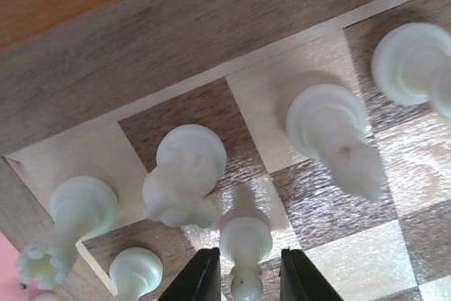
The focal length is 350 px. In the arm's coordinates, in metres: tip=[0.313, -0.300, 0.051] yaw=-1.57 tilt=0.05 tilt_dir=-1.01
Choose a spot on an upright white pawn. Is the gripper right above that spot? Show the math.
Upright white pawn: pixel (245, 245)
Going straight down, the gripper lands at: (251, 270)
Gap right in the picture ≈ -0.001 m
Gap up in the picture ≈ 0.005 m
Picture right, in the arm's axes = (cos(yaw), sin(yaw)) = (cos(-1.57), sin(-1.57)) = (0.001, -1.000)
Picture up, in the arm's axes = (-sin(yaw), cos(yaw)) = (1.000, 0.001)
Move = gap right * picture right + gap up * picture up = -0.001 * (0.001, -1.000) + 0.005 * (1.000, 0.001) = (0.005, 0.001) m
Target = tip + move = (0.313, -0.300) + (0.005, 0.001) = (0.318, -0.299) m
Length of the move = sqrt(0.005^2 + 0.001^2) = 0.005 m
Lined up (within 0.02 m)? 0.005 < 0.02, so yes
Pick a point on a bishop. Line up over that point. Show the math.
Bishop: pixel (333, 132)
Going straight down, the gripper lands at: (251, 270)
Gap right in the picture ≈ 0.017 m
Gap up in the picture ≈ 0.043 m
Picture right, in the arm's axes = (cos(yaw), sin(yaw)) = (cos(-1.57), sin(-1.57)) = (0.001, -1.000)
Picture up, in the arm's axes = (-sin(yaw), cos(yaw)) = (1.000, 0.001)
Move = gap right * picture right + gap up * picture up = 0.017 * (0.001, -1.000) + 0.043 * (1.000, 0.001) = (0.043, -0.017) m
Target = tip + move = (0.313, -0.300) + (0.043, -0.017) = (0.356, -0.317) m
Length of the move = sqrt(0.043^2 + (-0.017)^2) = 0.046 m
Already lined up (within 0.02 m)? 0.046 >= 0.02, so no
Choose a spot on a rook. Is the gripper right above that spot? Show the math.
Rook: pixel (69, 216)
Going straight down, the gripper lands at: (251, 270)
Gap right in the picture ≈ -0.045 m
Gap up in the picture ≈ 0.019 m
Picture right, in the arm's axes = (cos(yaw), sin(yaw)) = (cos(-1.57), sin(-1.57)) = (0.001, -1.000)
Picture up, in the arm's axes = (-sin(yaw), cos(yaw)) = (1.000, 0.001)
Move = gap right * picture right + gap up * picture up = -0.045 * (0.001, -1.000) + 0.019 * (1.000, 0.001) = (0.019, 0.045) m
Target = tip + move = (0.313, -0.300) + (0.019, 0.045) = (0.332, -0.255) m
Length of the move = sqrt(0.019^2 + 0.045^2) = 0.049 m
Lined up (within 0.02 m)? 0.049 >= 0.02, so no
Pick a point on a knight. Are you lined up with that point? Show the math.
Knight: pixel (183, 178)
Going straight down, the gripper lands at: (251, 270)
Gap right in the picture ≈ -0.014 m
Gap up in the picture ≈ 0.034 m
Picture right, in the arm's axes = (cos(yaw), sin(yaw)) = (cos(-1.57), sin(-1.57)) = (0.001, -1.000)
Picture up, in the arm's axes = (-sin(yaw), cos(yaw)) = (1.000, 0.001)
Move = gap right * picture right + gap up * picture up = -0.014 * (0.001, -1.000) + 0.034 * (1.000, 0.001) = (0.034, 0.014) m
Target = tip + move = (0.313, -0.300) + (0.034, 0.014) = (0.347, -0.286) m
Length of the move = sqrt(0.034^2 + 0.014^2) = 0.037 m
Lined up (within 0.02 m)? 0.037 >= 0.02, so no
